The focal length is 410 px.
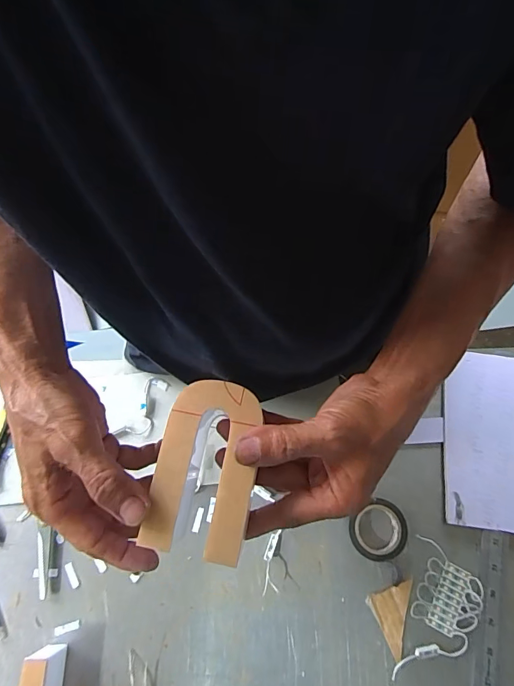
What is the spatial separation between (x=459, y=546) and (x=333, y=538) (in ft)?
0.440

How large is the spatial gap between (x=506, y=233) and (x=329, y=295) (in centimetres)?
13.8

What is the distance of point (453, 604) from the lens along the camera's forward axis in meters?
0.409

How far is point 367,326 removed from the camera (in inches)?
13.97

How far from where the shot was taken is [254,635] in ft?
1.354

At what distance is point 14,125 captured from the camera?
207 millimetres

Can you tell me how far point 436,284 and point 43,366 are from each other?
29.2 cm

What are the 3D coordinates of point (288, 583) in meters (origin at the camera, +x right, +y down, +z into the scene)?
(0.034, 0.252, 0.428)

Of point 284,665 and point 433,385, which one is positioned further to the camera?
point 284,665

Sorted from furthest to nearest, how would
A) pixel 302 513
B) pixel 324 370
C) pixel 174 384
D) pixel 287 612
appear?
pixel 174 384 > pixel 287 612 > pixel 324 370 > pixel 302 513

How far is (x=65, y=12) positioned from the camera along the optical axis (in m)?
0.157

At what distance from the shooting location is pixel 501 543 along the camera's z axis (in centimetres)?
43.1

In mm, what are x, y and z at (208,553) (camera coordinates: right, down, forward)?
(-29, 129, 251)

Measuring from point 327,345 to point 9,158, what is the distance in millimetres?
245

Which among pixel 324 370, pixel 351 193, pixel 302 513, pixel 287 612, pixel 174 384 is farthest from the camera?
pixel 174 384

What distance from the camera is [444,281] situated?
12.33 inches

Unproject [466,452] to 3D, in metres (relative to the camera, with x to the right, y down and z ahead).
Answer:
(0.237, 0.124, 0.459)

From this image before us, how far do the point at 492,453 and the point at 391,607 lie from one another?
0.197 m

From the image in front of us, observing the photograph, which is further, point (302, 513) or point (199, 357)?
point (199, 357)

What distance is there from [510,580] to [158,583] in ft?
1.202

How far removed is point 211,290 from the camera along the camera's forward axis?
0.273 meters

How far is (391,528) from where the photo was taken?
1.436 feet

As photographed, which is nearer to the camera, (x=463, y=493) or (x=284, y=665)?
(x=284, y=665)
